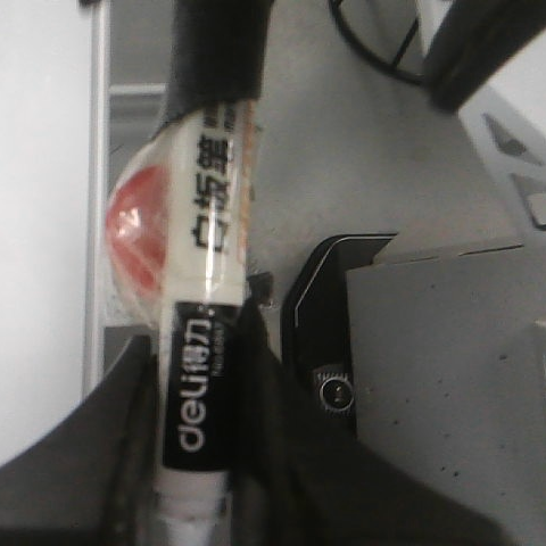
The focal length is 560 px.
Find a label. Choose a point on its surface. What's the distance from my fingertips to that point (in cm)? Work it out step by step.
Where the fingertips would meet: pixel (195, 409), depth ~ 11.6 cm
Label: pixel (198, 420), depth ~ 9.9 cm
Forward = object depth - fingertip depth = 9.9 - 11.6 = -1.7 cm
Right of the fingertips ~ 0.1 cm
Down from the fingertips ~ -0.3 cm
Total distance = sqrt(forward**2 + right**2 + down**2) = sqrt((-1.7)**2 + 0.1**2 + (-0.3)**2) = 1.7 cm
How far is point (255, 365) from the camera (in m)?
0.10
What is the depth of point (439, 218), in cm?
103.6
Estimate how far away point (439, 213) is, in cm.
104.0
